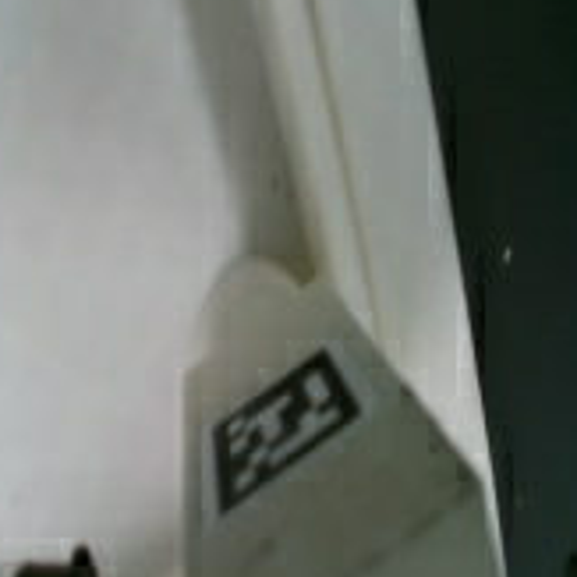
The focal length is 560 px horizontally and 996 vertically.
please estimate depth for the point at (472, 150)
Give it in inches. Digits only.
6.1

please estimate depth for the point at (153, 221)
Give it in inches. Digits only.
5.3

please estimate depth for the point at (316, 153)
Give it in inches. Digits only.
4.7

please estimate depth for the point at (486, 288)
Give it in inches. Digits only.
6.3

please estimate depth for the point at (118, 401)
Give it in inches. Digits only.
5.4

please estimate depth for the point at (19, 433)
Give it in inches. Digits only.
5.3

